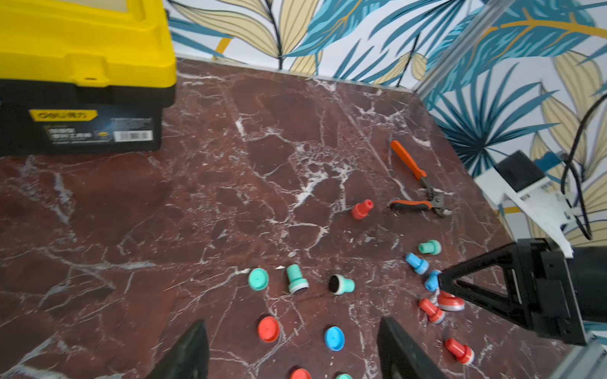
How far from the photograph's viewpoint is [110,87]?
9.79 inches

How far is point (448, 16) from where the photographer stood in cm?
69.6

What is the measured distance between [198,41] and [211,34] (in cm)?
3.0

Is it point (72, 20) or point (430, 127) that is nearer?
point (72, 20)

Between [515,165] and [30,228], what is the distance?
504mm

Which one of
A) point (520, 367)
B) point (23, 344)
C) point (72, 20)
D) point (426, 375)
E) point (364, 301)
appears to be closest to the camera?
point (426, 375)

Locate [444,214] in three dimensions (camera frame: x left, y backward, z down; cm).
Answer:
(-31.8, -58.9, 5.3)

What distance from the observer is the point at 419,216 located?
0.559 meters

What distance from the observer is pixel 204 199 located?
0.367 m

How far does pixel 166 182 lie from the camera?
0.354 m

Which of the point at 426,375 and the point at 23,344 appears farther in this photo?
the point at 23,344

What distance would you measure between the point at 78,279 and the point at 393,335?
0.329 metres

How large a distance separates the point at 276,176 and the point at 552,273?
349mm

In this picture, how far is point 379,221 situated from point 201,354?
451 mm

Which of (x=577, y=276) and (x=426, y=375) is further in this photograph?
(x=577, y=276)

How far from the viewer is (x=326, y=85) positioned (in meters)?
0.652

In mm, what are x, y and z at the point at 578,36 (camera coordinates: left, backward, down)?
(-618, -588, -323)

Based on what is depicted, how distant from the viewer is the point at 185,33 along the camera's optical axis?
0.482 m

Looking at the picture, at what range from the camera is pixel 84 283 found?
0.869 ft

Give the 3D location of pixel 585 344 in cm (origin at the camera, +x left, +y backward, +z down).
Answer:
(-20.6, -19.6, 10.6)

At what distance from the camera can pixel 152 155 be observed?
1.191ft

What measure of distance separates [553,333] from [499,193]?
11.3cm

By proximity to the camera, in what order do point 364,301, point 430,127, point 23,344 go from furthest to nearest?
point 430,127, point 364,301, point 23,344
